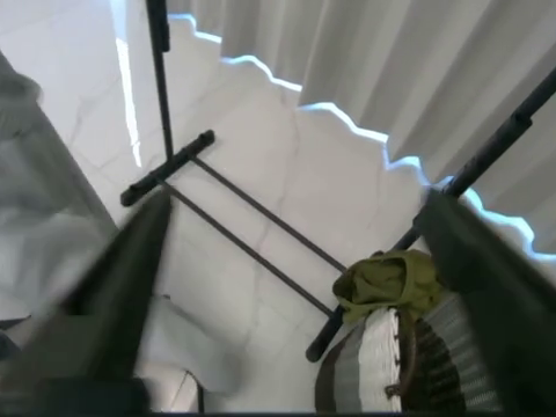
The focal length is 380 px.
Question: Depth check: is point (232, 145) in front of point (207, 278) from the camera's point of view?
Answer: No

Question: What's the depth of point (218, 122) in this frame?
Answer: 1.44 metres

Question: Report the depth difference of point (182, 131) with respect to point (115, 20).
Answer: -0.25 metres

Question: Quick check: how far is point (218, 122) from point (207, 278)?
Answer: 0.64 metres

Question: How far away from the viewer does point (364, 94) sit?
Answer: 1.42 metres

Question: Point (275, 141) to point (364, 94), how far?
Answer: 0.38 metres

